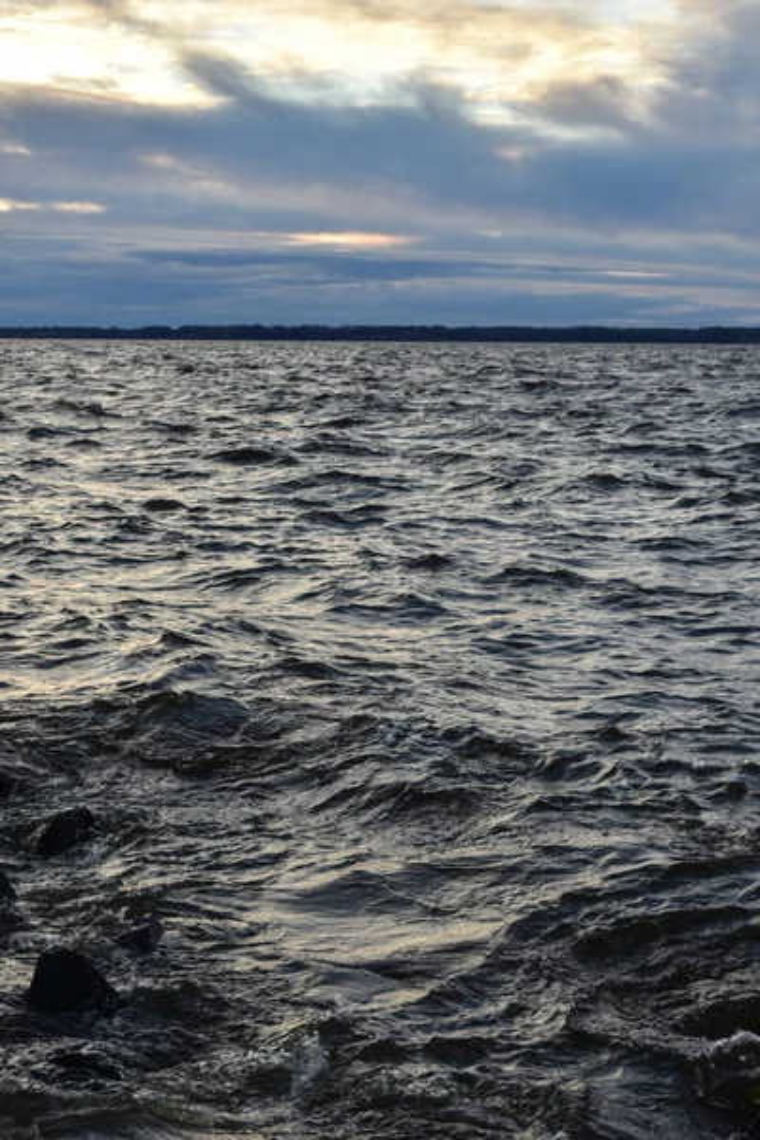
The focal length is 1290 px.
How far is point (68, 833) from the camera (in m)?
7.094
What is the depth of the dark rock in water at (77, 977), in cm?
524.6
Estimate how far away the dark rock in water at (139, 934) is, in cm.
593.8
